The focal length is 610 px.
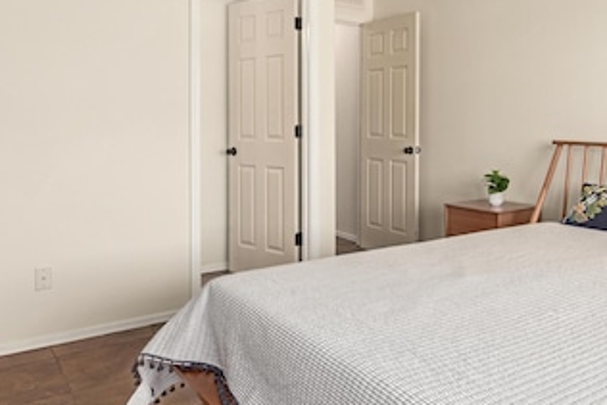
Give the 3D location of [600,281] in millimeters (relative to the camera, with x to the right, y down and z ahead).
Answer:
(1020, 275, 2019)

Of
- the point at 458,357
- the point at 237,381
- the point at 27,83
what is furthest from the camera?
the point at 27,83

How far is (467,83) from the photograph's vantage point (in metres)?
4.16

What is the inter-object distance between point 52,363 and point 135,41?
1.65 metres

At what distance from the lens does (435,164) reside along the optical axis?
451 cm

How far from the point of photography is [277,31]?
4.08m

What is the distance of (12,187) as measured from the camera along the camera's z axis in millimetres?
3299

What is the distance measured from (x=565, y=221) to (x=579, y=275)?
1.13 m

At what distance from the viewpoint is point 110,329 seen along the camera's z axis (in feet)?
11.9

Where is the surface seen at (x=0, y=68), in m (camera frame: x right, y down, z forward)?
(-1.43, -0.67, 3.19)

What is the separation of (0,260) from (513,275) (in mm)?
2488

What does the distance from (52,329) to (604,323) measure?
280 centimetres

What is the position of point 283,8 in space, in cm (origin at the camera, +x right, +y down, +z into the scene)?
(-13, -129, 401)

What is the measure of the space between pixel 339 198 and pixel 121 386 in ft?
10.3

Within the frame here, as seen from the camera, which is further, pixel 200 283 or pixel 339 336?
pixel 200 283

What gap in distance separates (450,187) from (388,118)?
0.80 meters

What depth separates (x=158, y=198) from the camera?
365 centimetres

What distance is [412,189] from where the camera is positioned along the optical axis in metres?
4.66

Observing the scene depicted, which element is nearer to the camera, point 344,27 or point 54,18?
point 54,18

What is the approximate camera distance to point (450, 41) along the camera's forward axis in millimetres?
4273

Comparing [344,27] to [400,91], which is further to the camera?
[344,27]

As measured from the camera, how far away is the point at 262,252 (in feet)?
14.5

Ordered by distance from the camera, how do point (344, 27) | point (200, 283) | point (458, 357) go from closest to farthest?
point (458, 357)
point (200, 283)
point (344, 27)
